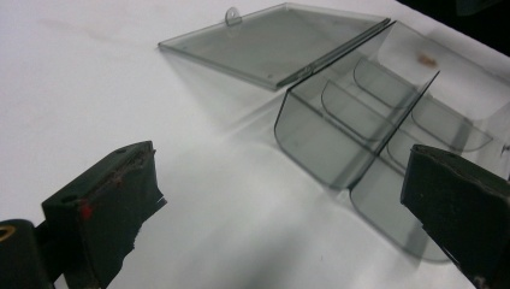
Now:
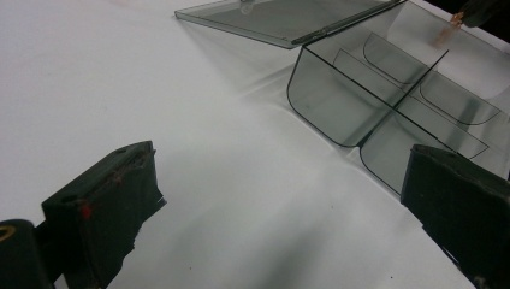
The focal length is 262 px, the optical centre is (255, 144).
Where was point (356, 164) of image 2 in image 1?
[347, 206]
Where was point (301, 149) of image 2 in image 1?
[289, 193]
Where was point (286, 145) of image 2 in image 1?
[274, 189]
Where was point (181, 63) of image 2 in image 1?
[164, 101]
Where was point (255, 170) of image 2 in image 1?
[242, 221]
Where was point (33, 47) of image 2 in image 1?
[8, 94]
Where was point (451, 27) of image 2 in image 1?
[440, 47]
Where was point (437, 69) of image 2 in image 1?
[428, 91]
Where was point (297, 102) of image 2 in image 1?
[285, 142]
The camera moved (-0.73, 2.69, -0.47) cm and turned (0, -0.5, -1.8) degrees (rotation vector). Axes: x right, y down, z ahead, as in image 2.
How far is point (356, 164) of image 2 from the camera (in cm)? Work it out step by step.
Match in image 1: (347, 206)
Lens distortion: small
With the camera's turn undone = (347, 206) rotated by (0, 0.5, 1.8) degrees = (348, 209)
Shift in y = 209 − 164 = 45 px
Pixels from centre = 209 − 144 = 65 px
Depth = (focal length × move down − pixels from centre × move ahead) / shift = (262 × 2.69 − 65 × (-0.47)) / 45 = (704.78 − (-30.55)) / 45 = 735.33 / 45 = 16.3 cm
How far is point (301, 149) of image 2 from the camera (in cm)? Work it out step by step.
Match in image 1: (289, 193)
Lens distortion: small
With the camera's turn undone = (289, 193) rotated by (0, 0.5, 1.8) degrees = (290, 194)
Shift in y = 194 − 149 = 45 px
Pixels from centre = 194 − 144 = 50 px
Depth = (focal length × move down − pixels from centre × move ahead) / shift = (262 × 2.69 − 50 × (-0.47)) / 45 = (704.78 − (-23.5)) / 45 = 728.28 / 45 = 16.2 cm
